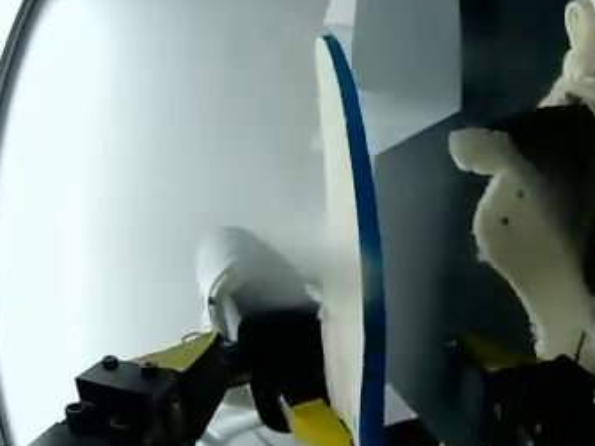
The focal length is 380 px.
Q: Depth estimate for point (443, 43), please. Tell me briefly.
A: Depth: 0.40 m.
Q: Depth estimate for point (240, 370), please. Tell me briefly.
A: Depth: 0.23 m.
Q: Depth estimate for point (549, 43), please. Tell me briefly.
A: Depth: 0.24 m.
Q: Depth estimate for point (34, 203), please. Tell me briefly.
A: Depth: 1.48 m.
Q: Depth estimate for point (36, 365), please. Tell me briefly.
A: Depth: 1.46 m.
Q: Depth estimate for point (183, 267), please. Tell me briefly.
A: Depth: 1.53 m.
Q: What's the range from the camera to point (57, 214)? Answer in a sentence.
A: It's 1.49 m away.
